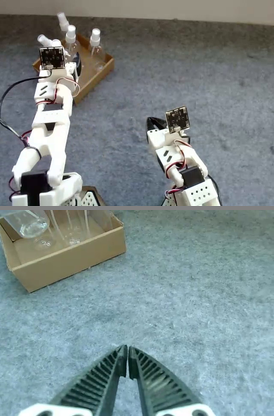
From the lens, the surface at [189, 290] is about twenty-four centimetres away.
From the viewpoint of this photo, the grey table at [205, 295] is twenty-four centimetres away.
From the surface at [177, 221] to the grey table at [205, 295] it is seventeen centimetres.
